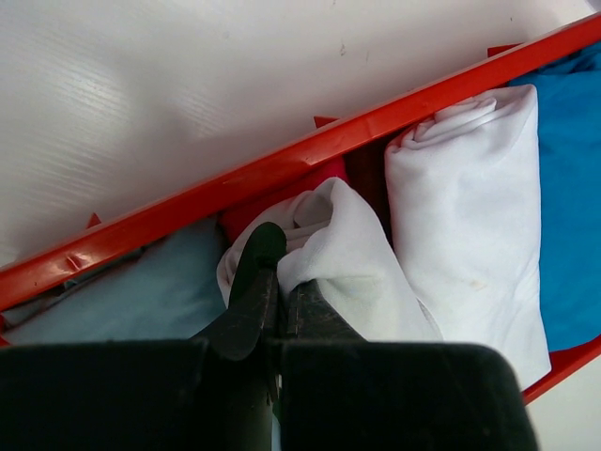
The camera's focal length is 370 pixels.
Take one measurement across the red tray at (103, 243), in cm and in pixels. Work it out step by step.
Physical size ≈ 1.4 cm
Opposite edges: (292, 144), (305, 172)
Size in pixels = √((305 − 292)² + (172 − 144)²) = 31 px
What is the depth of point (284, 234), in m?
0.15
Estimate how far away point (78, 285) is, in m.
0.17
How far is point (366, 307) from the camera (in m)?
0.17
